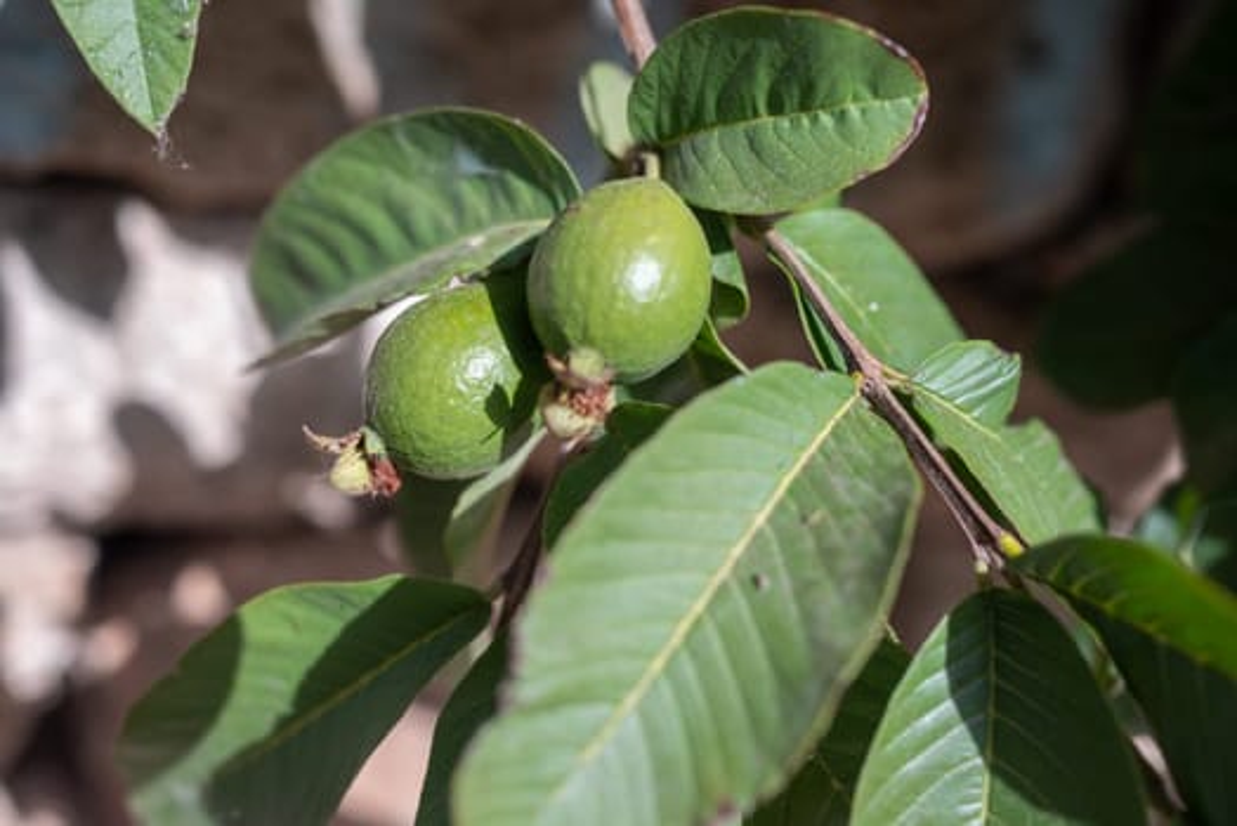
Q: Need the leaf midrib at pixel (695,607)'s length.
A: About 0.094m.
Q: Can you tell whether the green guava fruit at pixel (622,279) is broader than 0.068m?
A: No.
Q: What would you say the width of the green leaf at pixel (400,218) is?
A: About 0.042m.
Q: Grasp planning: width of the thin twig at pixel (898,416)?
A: About 0.005m.
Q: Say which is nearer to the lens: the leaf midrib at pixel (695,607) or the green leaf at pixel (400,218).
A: The leaf midrib.
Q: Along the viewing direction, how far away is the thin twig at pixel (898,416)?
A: About 0.426m.
